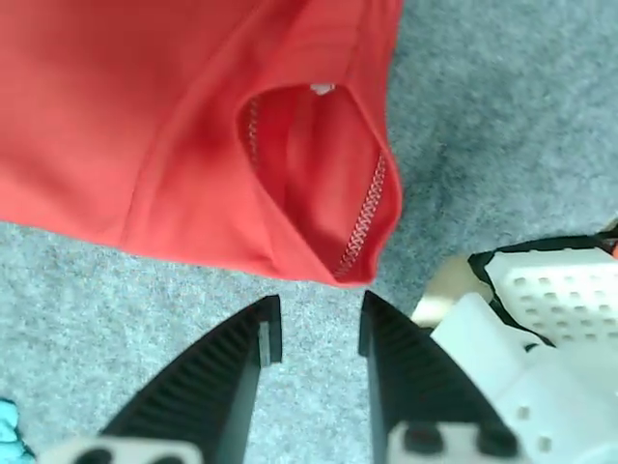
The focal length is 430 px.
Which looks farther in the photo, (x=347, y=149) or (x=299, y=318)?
(x=299, y=318)

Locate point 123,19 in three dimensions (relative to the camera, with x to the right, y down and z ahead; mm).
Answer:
(-62, -72, 147)

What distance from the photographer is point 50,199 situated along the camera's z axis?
0.556 feet

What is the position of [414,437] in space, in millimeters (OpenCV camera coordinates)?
(18, 35, 74)

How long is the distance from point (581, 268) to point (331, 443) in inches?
5.99

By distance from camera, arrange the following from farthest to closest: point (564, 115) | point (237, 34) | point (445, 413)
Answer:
point (564, 115), point (237, 34), point (445, 413)

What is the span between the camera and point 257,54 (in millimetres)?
154

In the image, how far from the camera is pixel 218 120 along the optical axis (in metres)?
0.157

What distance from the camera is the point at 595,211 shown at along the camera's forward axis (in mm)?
190

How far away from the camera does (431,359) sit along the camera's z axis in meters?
0.100

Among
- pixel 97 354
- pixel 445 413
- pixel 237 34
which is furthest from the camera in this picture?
pixel 97 354

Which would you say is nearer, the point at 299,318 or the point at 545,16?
the point at 545,16

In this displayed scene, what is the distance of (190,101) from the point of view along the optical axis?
0.513 feet

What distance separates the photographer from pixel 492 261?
0.633 feet

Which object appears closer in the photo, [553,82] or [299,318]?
[553,82]

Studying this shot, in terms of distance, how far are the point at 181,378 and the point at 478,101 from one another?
0.143 metres

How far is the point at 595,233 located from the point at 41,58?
0.760ft

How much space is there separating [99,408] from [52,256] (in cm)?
8.5

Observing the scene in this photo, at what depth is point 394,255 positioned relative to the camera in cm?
19.1

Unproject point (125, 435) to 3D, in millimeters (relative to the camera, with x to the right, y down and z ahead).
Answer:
(-33, 36, 79)

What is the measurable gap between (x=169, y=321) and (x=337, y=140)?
0.365ft

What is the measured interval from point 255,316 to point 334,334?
0.297 feet

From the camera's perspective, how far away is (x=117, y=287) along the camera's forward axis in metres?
0.190
